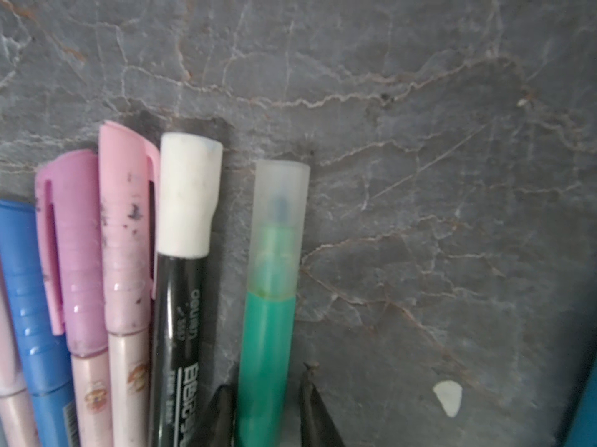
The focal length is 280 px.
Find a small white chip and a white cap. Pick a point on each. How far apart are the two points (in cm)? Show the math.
Small white chip: at (448, 398), depth ≈ 9.3 cm
White cap: at (189, 195), depth ≈ 7.7 cm
Offset in the image plane ≈ 10.1 cm
Depth offset = 9.3 - 7.7 = 1.6 cm
Straight-line distance = √(offset in the image plane² + depth offset²) = √(10.1² + 1.6²) = 10.2 cm
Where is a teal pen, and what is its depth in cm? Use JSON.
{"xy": [265, 338], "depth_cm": 8.1}
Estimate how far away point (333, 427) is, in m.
0.08
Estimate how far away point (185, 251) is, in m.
0.08
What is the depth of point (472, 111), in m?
0.08
